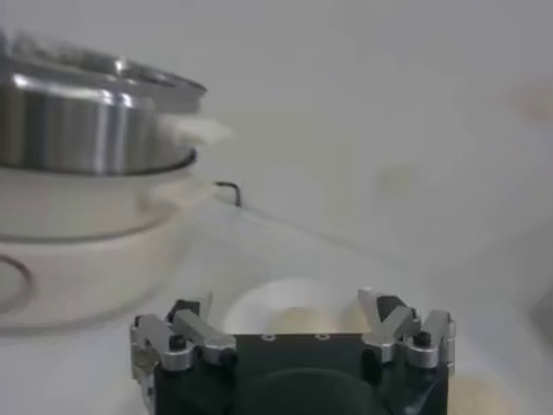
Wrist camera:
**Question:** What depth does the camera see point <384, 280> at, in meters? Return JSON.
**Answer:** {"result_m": 0.646}

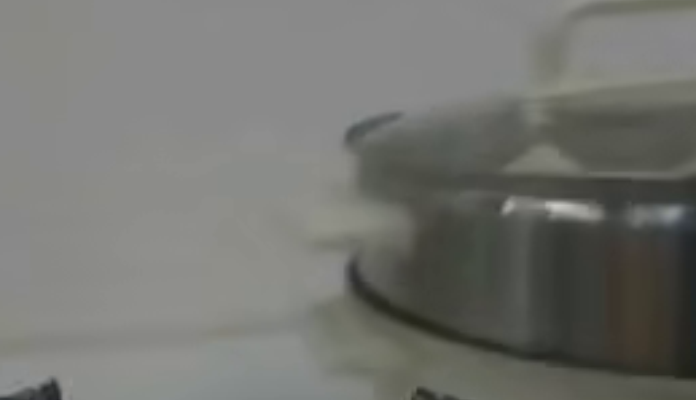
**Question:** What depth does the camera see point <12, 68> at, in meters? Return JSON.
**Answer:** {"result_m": 0.706}

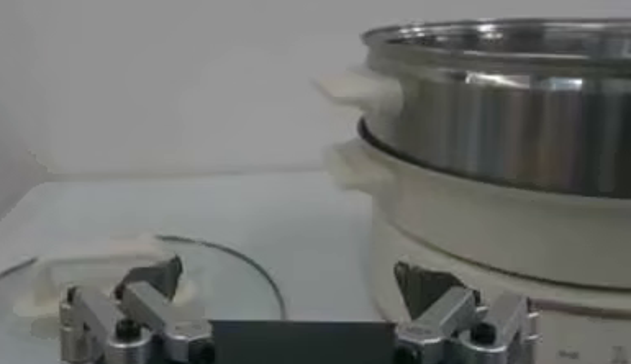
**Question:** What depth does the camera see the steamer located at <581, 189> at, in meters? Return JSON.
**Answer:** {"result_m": 0.295}

